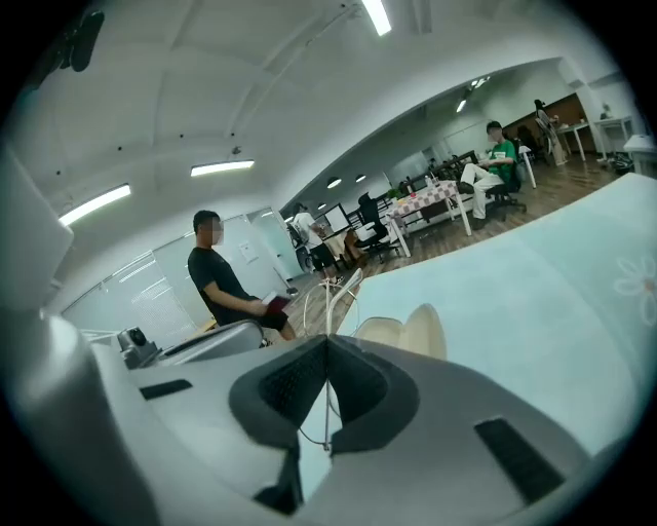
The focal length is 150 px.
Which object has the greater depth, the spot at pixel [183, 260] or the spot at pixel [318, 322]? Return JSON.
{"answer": "spot at pixel [183, 260]"}
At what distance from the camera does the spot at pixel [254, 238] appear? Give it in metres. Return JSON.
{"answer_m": 3.41}
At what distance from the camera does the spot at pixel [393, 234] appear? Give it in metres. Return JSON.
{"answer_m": 2.00}
